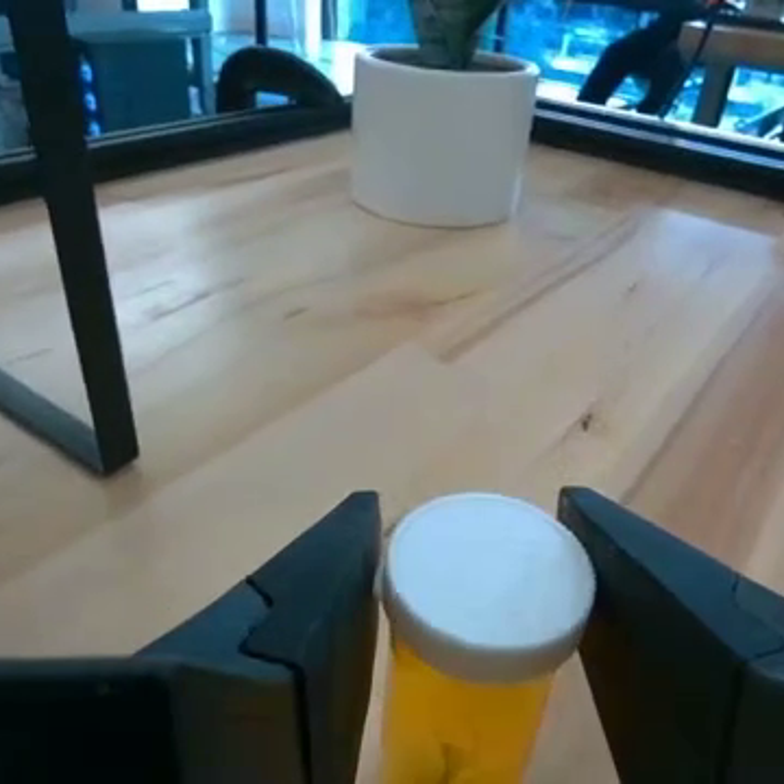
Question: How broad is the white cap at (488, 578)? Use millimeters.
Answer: 26 mm.

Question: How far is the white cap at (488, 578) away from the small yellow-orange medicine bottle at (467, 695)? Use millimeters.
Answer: 14 mm.

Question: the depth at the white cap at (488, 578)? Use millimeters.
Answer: 85 mm.

